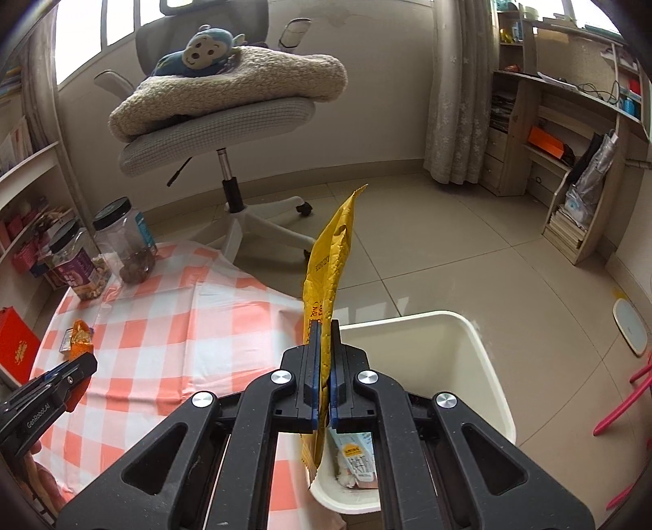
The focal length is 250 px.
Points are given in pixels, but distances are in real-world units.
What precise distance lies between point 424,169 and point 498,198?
1.568ft

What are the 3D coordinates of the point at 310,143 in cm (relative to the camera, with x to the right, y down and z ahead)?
(-7.8, -62.5, 117.1)

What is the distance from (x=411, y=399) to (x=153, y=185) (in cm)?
146.4

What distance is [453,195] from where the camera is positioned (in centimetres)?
114.2

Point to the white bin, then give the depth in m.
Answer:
(481,347), 0.261 m

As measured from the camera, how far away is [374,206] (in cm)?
108.6

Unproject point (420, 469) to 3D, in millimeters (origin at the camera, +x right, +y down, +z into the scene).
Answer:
(22, 46, 40)

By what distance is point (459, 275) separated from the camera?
0.729 m

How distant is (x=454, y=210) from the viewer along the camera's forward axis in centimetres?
102.7

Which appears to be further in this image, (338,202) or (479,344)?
(338,202)

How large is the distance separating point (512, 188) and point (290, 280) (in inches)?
52.62

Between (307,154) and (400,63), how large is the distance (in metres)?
0.723

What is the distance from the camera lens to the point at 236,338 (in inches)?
12.26

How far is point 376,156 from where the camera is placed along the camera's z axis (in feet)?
4.192

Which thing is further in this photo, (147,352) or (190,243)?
(190,243)

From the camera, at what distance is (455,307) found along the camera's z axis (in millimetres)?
640

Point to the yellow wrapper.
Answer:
(326, 268)

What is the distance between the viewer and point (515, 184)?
43.25 inches

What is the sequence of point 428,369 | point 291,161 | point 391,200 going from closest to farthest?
point 428,369
point 391,200
point 291,161
